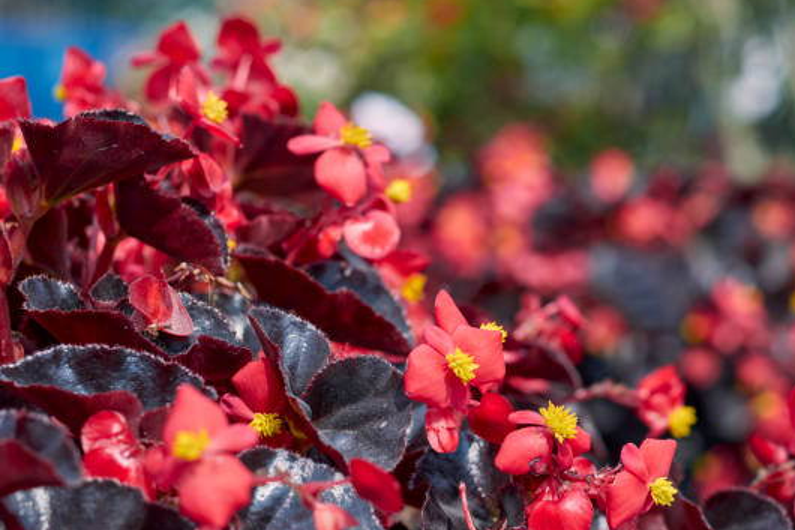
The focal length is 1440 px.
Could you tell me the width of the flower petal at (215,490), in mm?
19 mm.
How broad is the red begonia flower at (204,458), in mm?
29 mm.
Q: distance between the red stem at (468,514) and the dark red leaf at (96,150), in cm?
15.2 cm.
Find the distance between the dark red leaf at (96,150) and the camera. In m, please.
0.425 m.
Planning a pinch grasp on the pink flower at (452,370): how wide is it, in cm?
2.8 cm.
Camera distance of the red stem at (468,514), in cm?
41.7 cm.
